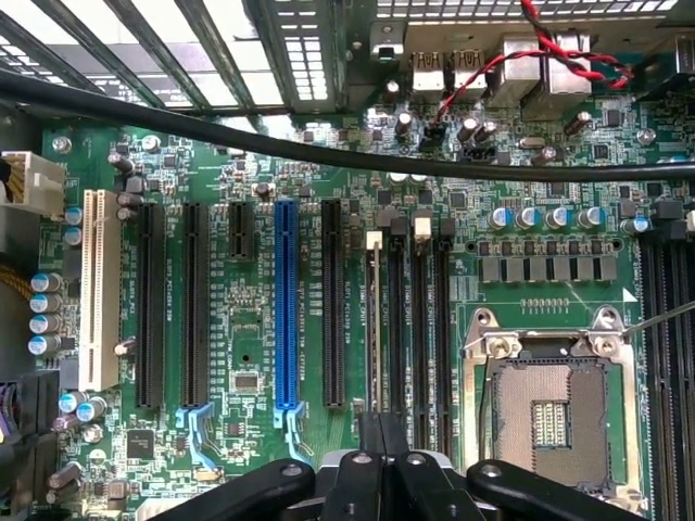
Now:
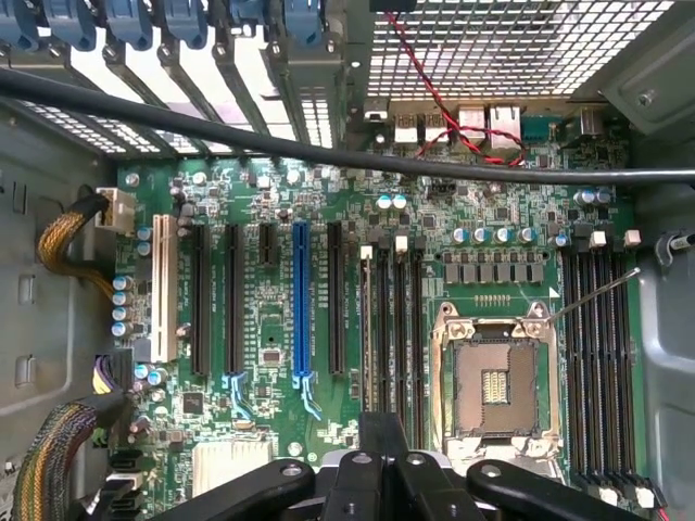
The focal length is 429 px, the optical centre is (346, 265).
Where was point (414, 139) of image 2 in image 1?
[439, 86]
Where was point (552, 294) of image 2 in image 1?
[626, 298]
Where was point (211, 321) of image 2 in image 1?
[165, 334]
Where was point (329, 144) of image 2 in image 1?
[324, 97]
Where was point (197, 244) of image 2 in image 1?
[144, 230]
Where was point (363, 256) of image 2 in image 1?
[369, 246]
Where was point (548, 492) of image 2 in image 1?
on the gripper
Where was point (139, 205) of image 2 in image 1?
[71, 179]
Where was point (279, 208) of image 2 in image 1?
[257, 183]
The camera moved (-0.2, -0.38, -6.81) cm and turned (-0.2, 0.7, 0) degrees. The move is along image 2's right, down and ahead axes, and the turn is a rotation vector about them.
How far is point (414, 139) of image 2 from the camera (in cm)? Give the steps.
In image 1: (439, 86)
Lens distortion: small
Without the rotation = (439, 86) rotated by (0.2, -0.7, 0) degrees = (434, 85)
Shift in y = 85 - 139 = -54 px
Pixels from centre = 85 - 265 = -180 px
Depth = (focal length * move down - pixels from centre * move ahead) / shift = (429 * (-0.38) - (-180) * (-6.81)) / (-54) = (-163.02 - 1225.8) / (-54) = -1388.82 / (-54) = 25.7 cm
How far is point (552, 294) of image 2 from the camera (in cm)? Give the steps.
In image 1: (626, 298)
Lens distortion: small
Without the rotation = (626, 298) rotated by (0.2, -0.7, 0) degrees = (619, 296)
Shift in x = 619 - 552 = 67 px
Pixels from centre = 619 - 346 = 273 px
Depth = (focal length * move right - pixels from centre * move ahead) / shift = (429 * (-0.2) - 273 * (-6.81)) / 67 = (-85.8 - (-1859.13)) / 67 = 1773.33 / 67 = 26.5 cm
